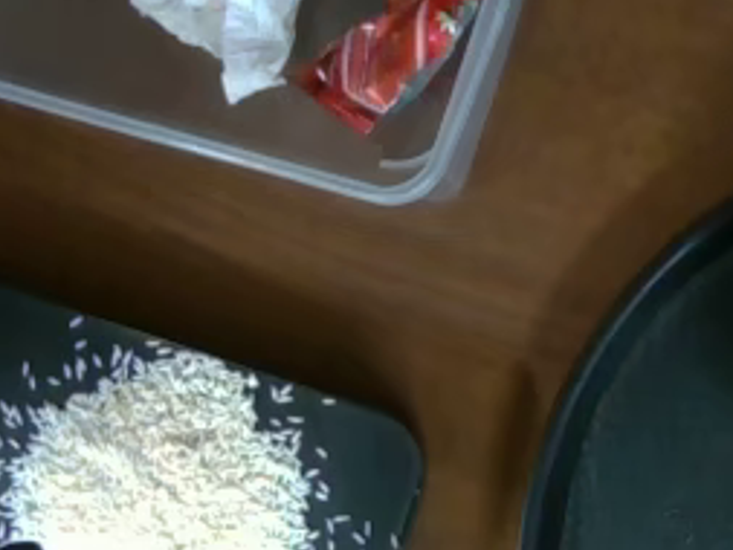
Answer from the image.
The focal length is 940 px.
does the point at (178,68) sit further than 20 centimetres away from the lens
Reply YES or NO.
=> YES
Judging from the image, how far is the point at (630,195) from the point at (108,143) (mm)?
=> About 230 millimetres
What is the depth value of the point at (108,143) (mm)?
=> About 438 millimetres
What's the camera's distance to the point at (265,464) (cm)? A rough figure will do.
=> About 40 centimetres
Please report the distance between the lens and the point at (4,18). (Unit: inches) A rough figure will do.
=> About 18 inches
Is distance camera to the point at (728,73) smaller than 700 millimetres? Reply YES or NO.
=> YES
